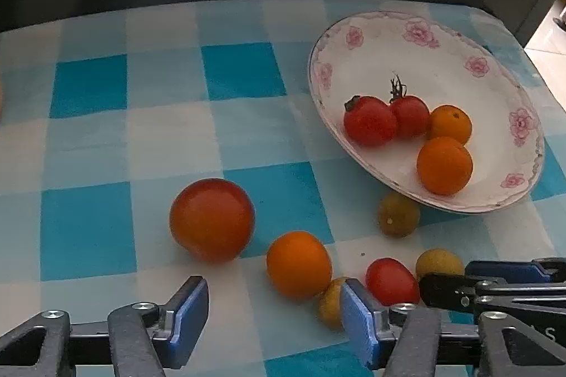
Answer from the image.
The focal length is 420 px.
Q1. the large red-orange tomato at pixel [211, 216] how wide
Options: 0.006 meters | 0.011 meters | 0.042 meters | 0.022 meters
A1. 0.042 meters

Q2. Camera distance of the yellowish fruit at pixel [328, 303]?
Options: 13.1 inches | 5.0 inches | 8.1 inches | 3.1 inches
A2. 8.1 inches

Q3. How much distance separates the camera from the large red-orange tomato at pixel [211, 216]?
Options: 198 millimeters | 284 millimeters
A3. 198 millimeters

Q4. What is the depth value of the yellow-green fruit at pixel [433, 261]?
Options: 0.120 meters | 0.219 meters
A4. 0.219 meters

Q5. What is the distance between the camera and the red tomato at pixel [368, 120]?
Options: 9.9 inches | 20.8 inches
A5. 9.9 inches

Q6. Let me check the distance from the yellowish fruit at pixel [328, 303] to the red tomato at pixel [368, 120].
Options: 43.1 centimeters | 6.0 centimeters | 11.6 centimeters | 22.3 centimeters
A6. 11.6 centimeters

